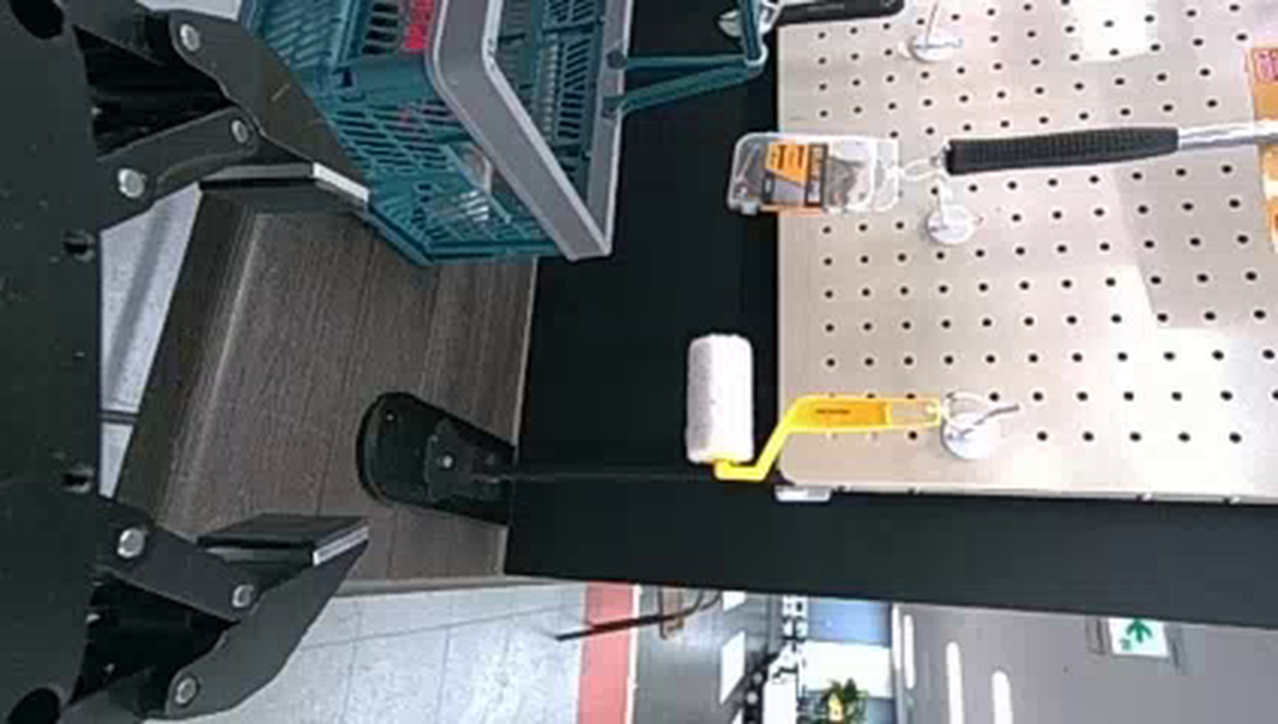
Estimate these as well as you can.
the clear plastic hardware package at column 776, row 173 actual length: 124 mm.
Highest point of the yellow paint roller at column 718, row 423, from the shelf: 359 mm.
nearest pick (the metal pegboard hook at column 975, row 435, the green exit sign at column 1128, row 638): The metal pegboard hook.
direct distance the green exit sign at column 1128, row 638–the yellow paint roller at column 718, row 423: 5194 mm.
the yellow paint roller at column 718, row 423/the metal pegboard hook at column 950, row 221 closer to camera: The yellow paint roller.
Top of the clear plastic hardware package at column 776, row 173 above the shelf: 350 mm.
